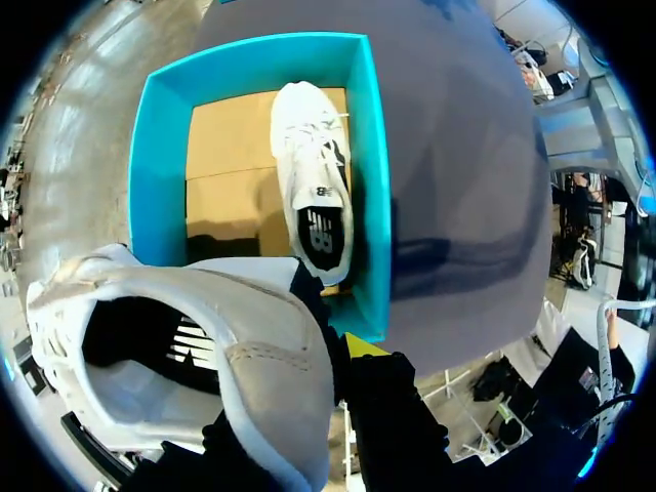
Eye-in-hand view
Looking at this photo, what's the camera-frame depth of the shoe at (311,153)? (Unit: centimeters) 22.2
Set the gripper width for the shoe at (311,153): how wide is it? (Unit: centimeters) 7.2
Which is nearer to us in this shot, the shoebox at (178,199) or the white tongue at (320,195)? white tongue
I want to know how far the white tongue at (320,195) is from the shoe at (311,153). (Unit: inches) 2.1
